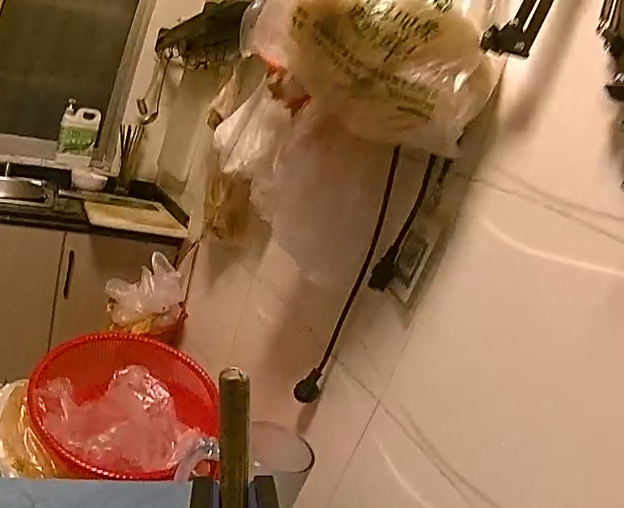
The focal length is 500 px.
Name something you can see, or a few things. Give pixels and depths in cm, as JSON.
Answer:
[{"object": "glossy white wall", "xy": [590, 335], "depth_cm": 39.1}]

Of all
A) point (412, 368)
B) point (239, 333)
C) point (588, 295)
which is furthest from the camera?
point (239, 333)

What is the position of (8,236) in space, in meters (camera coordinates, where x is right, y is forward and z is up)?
(-0.806, 1.165, 0.082)

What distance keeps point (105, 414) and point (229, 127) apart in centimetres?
56.7

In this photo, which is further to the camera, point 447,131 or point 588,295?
point 447,131

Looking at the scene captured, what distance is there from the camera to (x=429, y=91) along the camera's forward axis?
1.565 feet

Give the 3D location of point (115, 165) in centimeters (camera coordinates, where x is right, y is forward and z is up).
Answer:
(-71.4, 174.0, 35.5)

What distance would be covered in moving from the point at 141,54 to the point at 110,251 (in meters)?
0.842

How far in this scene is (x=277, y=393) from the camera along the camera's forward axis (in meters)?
0.817

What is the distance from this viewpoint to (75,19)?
1621 mm

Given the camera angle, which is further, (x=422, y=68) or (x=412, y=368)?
(x=412, y=368)

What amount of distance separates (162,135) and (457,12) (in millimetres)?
1437

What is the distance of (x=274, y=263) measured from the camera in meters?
0.914

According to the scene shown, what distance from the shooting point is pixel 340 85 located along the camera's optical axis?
1.682 feet

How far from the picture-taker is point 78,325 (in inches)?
52.51

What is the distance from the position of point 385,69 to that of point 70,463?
2.098ft

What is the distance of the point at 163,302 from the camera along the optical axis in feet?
3.811

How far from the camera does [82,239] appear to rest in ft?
4.159
